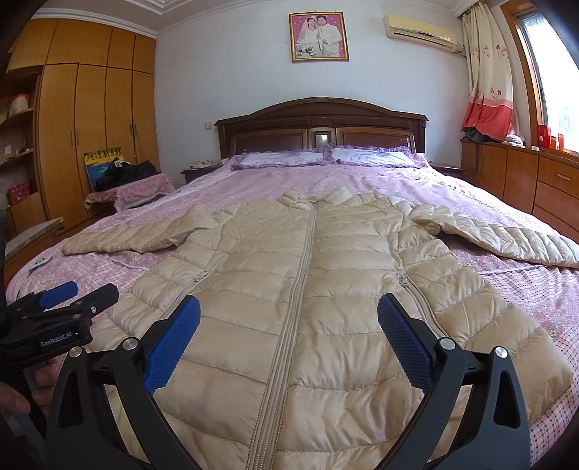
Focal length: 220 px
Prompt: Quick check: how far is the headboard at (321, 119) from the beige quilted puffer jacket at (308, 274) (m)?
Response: About 1.97 meters

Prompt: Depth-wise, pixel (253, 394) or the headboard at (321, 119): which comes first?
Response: Pixel (253, 394)

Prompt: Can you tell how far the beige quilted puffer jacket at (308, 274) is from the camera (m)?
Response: About 0.25 meters

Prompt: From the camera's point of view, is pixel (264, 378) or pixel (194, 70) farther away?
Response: Pixel (194, 70)

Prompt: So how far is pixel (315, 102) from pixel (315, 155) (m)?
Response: About 0.65 meters

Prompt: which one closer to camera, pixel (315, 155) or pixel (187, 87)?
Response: Pixel (315, 155)

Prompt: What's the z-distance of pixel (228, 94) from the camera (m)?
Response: About 1.90 meters

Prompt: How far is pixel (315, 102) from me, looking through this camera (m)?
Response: About 1.79 meters

